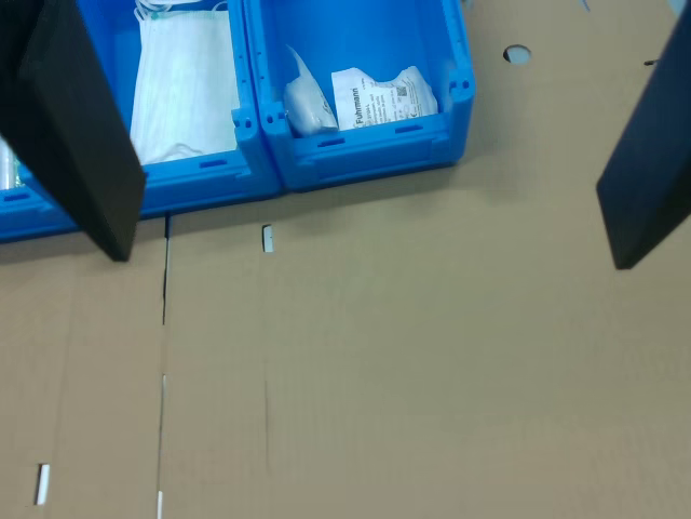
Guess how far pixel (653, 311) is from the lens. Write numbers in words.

Eighteen inches

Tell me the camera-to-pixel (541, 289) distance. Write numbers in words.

Nineteen inches

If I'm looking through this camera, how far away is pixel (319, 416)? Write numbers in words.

Eighteen inches

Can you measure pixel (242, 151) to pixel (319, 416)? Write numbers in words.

Eight inches

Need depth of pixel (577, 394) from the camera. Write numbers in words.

Seventeen inches

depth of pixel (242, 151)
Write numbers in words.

Nineteen inches

